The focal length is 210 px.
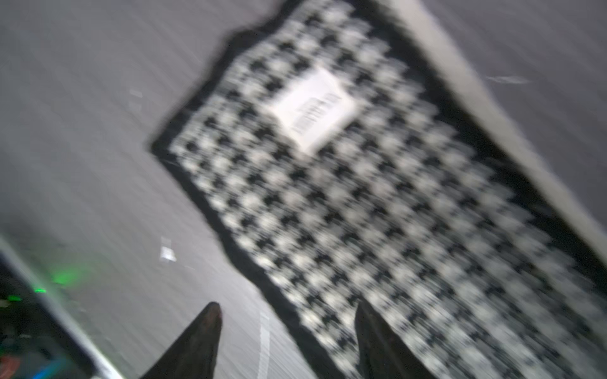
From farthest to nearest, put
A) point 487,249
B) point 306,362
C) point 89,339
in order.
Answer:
point 89,339 > point 306,362 > point 487,249

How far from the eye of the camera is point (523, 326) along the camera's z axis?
15.3 centimetres

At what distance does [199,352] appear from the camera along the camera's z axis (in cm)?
8.0

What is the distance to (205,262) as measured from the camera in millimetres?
182

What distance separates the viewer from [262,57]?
164 millimetres

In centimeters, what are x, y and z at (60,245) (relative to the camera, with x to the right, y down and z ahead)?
(-22.1, 4.9, 19.9)

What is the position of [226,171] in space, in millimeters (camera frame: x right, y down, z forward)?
(-57, -14, 174)

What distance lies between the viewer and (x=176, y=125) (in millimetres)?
178

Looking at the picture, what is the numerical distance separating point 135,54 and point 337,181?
197 millimetres

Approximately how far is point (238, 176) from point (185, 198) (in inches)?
2.01

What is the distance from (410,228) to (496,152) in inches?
3.02

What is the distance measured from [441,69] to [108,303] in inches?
13.05

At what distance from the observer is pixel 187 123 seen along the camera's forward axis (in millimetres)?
176

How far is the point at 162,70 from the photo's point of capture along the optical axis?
0.178 metres

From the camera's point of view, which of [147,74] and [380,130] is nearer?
[380,130]

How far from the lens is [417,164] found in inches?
6.14

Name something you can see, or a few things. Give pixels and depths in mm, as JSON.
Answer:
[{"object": "scarf", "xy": [361, 196], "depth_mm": 162}]

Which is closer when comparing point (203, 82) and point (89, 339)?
point (203, 82)
